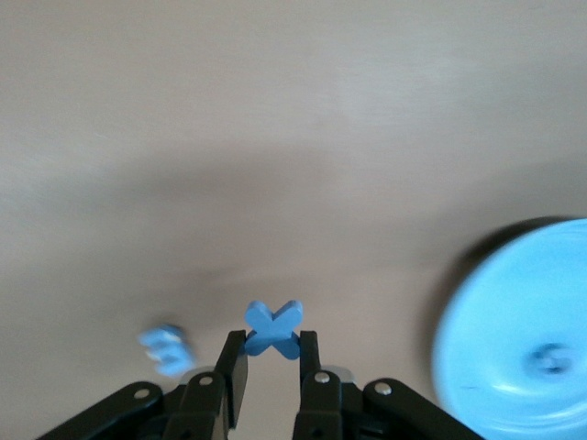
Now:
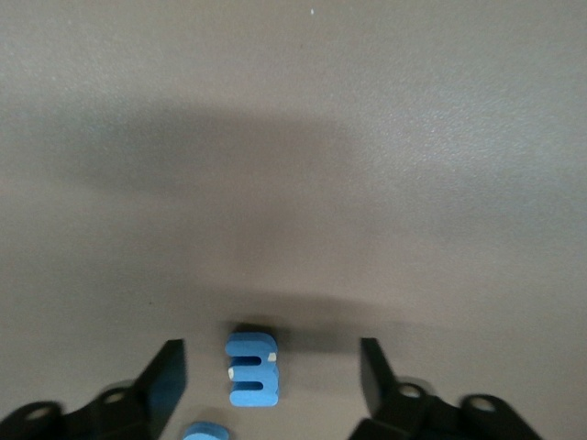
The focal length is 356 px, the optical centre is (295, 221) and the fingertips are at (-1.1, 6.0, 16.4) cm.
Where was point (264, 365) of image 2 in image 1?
[172, 345]
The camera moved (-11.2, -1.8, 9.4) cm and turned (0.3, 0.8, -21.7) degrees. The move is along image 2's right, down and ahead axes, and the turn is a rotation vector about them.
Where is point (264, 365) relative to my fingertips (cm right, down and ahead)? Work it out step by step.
Same point in image 1: (172, 345)
Lens distortion: small
With the camera's turn undone = (172, 345) rotated by (-0.3, -0.8, 21.7) degrees = (128, 292)
Parallax in x = 128 − 264 = -136 px
Pixels from centre = 128 − 295 = -167 px
Depth = (focal length × move right − pixels from centre × move ahead) / parallax = (356 × (-11.2) − (-167) × 9.4) / (-136) = (-3987.2 − (-1569.8)) / (-136) = -2417.4 / (-136) = 17.8 cm
Right of the camera = (x − centre x) × depth / focal length = (264 − 295) × 17.8 / 356 = -1.6 cm
Down from the camera = (y − centre y) × depth / focal length = (365 − 221) × 17.8 / 356 = 7.2 cm
Offset = (right, down, depth) − fingertips = (-1.6, 7.2, 17.8) − (-1.1, 6.0, 16.4) = (-0.5, 1.2, 1.4) cm
Would the fingertips close on that exact spot? maybe
